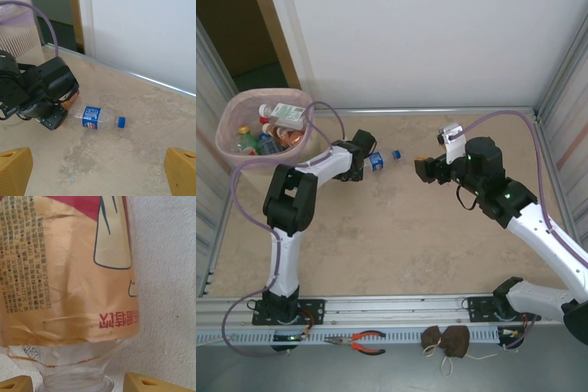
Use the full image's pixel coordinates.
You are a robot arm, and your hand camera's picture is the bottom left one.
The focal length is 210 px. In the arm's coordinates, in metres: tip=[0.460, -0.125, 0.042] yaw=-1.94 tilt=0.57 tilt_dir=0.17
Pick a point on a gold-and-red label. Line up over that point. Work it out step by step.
Gold-and-red label: at (61, 262)
Where the gripper would land: (76, 382)
Gap right in the picture: about 0.008 m, after correcting for the viewing angle (in raw pixels, the point is left of the landing spot)
Gap up in the picture: about 0.047 m
Picture right, in the arm's axes = (cos(yaw), sin(yaw)) = (cos(-1.94), sin(-1.94)) = (-0.361, -0.933)
Picture up, in the arm's axes = (-sin(yaw), cos(yaw)) = (0.933, -0.361)
Move = gap right * picture right + gap up * picture up = 0.008 * (-0.361, -0.933) + 0.047 * (0.933, -0.361) = (0.041, -0.024) m
New position = tip + move = (0.460, -0.125) + (0.041, -0.024) = (0.501, -0.149) m
Length of the move = sqrt(0.041^2 + (-0.024)^2) = 0.048 m
Already lined up (within 0.02 m)? 0.048 >= 0.02, so no
